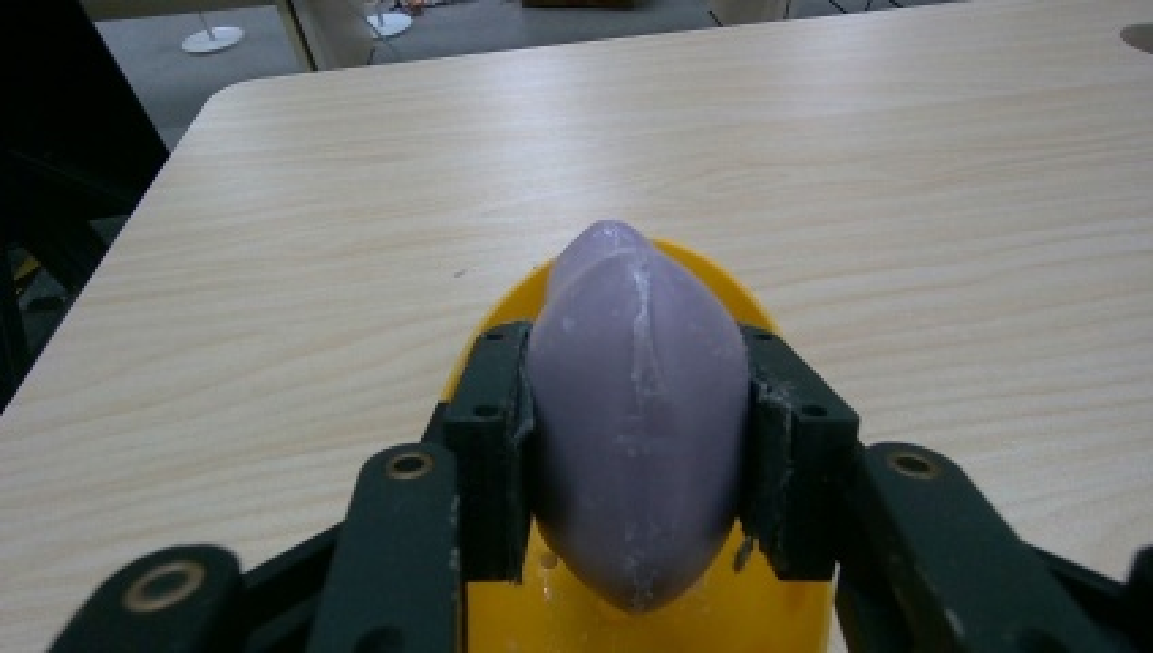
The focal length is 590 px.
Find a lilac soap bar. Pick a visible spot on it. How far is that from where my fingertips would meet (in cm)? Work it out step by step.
Where the fingertips would meet: pixel (627, 366), depth ≈ 11.4 cm
Lilac soap bar: pixel (634, 360), depth ≈ 7.5 cm
Ahead = object depth - fingertip depth = 7.5 - 11.4 = -3.9 cm
Right of the fingertips ≈ -0.2 cm
Down from the fingertips ≈ -0.3 cm
Distance = √(ahead² + right² + down²) = √((-3.9)² + (-0.2)² + (-0.3)²) = 3.9 cm
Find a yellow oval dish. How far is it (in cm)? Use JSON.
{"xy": [746, 613], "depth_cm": 14.0}
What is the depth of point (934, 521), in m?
0.059
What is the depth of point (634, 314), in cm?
7.7
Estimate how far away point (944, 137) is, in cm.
28.8
